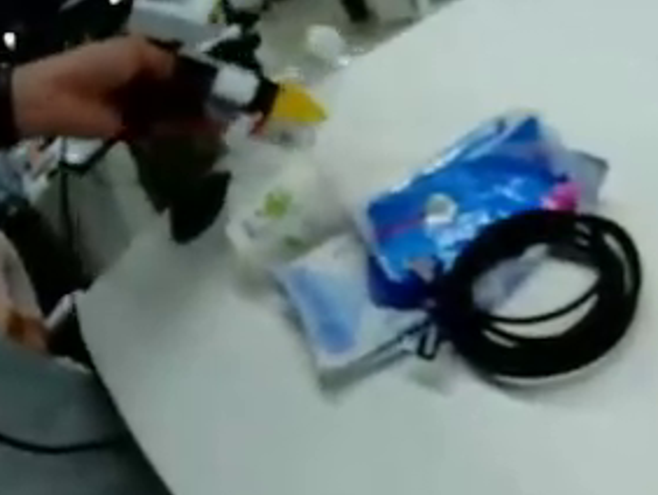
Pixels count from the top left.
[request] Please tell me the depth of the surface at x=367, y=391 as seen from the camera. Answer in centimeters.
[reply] Around 25.4 centimeters.
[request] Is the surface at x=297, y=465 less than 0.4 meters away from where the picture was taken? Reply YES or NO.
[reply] YES
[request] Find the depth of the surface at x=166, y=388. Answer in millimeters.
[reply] Close to 345 millimeters.
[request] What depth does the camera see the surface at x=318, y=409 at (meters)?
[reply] Roughly 0.260 meters.
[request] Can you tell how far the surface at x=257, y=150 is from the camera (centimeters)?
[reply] Estimated at 62.6 centimeters.
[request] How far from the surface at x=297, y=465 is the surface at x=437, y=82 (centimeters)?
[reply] It comes to 45.0 centimeters.
